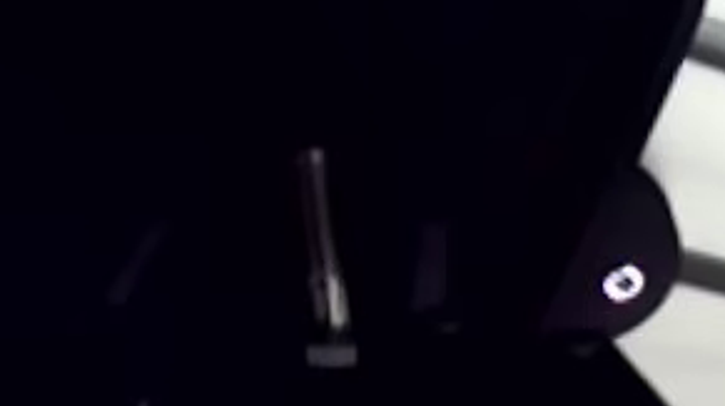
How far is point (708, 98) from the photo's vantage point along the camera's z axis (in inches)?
6.97

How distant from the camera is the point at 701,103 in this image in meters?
0.178

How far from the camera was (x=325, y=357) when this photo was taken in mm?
194

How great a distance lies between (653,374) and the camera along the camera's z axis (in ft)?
0.705

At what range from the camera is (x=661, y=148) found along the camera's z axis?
0.184m

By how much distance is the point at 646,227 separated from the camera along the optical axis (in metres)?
0.184

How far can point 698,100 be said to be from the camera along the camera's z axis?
178 millimetres

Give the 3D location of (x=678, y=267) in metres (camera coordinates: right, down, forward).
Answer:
(0.064, 0.014, 0.188)

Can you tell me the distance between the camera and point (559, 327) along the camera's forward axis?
7.66 inches

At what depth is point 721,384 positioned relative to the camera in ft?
0.704

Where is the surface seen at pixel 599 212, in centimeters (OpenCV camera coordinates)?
(4.4, 0.2, 17.5)

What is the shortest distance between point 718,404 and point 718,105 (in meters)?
0.082

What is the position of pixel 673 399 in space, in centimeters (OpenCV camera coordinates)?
(7.4, 4.8, 21.9)
